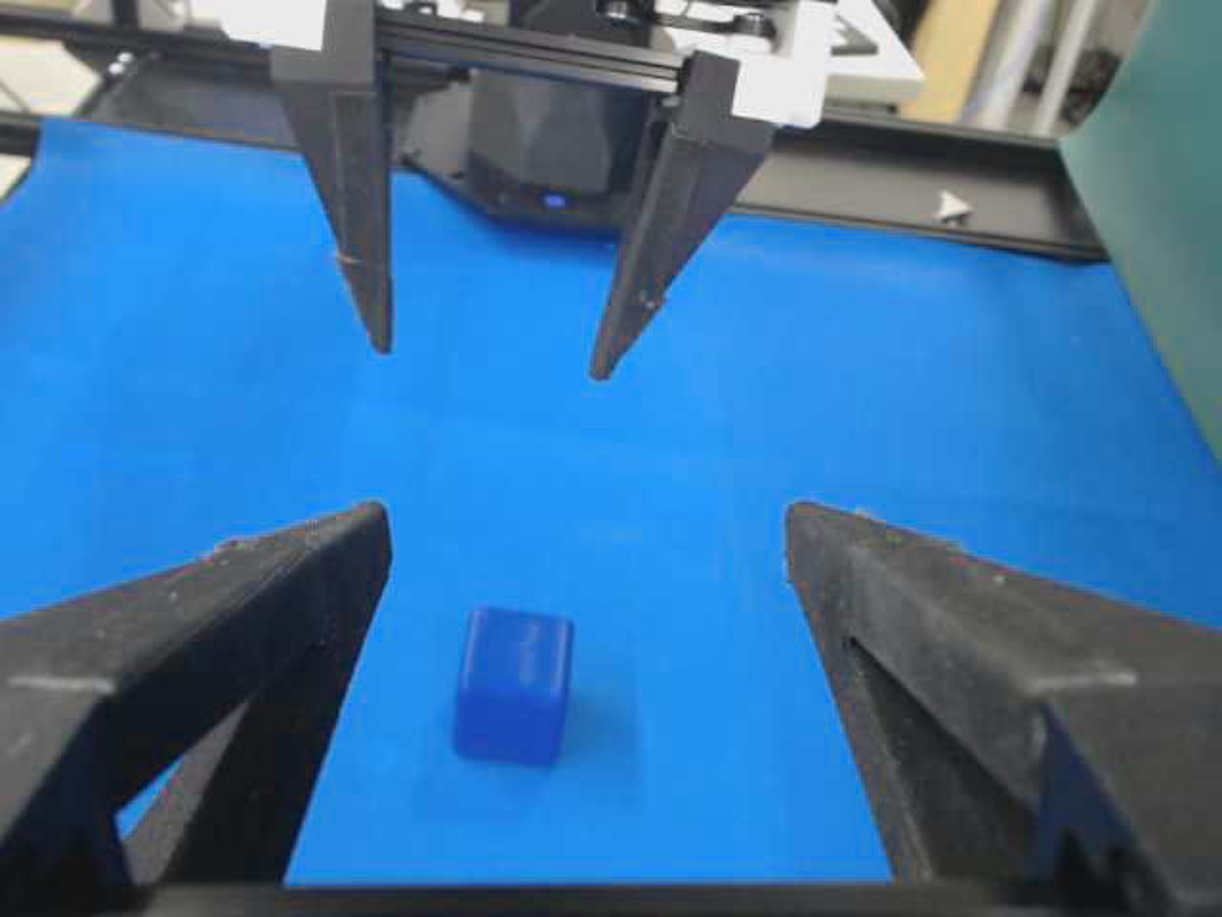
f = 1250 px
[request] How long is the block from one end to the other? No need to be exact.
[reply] 5 cm
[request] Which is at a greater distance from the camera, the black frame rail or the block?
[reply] the black frame rail
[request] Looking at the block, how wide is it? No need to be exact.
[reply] 4 cm
